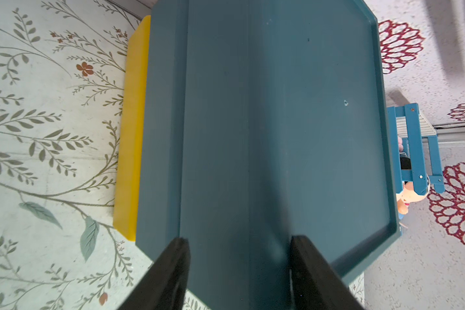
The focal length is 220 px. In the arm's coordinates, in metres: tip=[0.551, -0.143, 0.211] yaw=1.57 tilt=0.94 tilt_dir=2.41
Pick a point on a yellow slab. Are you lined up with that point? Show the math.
Yellow slab: at (132, 127)
Going straight down, the gripper lands at: (244, 247)
Error right in the image: about -0.008 m
Error up in the image: about 0.068 m
Image right, in the arm's axes = (cos(yaw), sin(yaw)) = (cos(1.57), sin(1.57)) = (0.001, 1.000)
Image up, in the arm's axes = (-sin(yaw), cos(yaw)) = (-1.000, 0.001)
Move = error right * image right + error up * image up = -0.008 * (0.001, 1.000) + 0.068 * (-1.000, 0.001) = (-0.068, -0.008) m
Target = tip + move = (0.551, -0.143) + (-0.068, -0.008) = (0.483, -0.151) m
Distance to move = sqrt((-0.068)^2 + (-0.008)^2) = 0.068 m
Lined up (within 0.02 m)? 0.068 >= 0.02, so no
